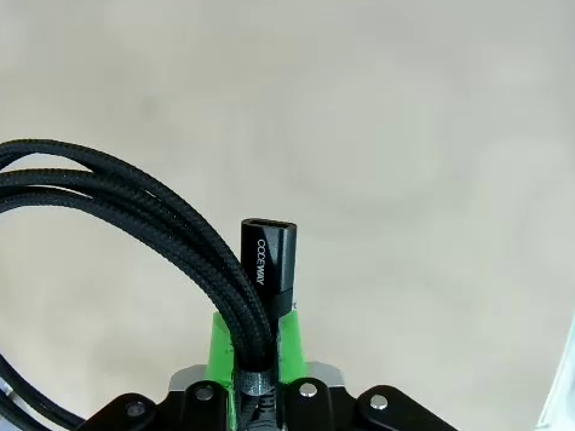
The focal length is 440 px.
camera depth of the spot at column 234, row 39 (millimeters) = 283
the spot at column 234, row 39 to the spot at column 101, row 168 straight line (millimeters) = 201
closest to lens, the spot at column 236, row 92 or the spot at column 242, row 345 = spot at column 242, row 345
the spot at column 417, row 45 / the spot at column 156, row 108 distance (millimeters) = 190
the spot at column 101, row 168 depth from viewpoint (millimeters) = 114
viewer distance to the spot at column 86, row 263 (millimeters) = 342
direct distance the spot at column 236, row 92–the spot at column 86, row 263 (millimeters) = 190
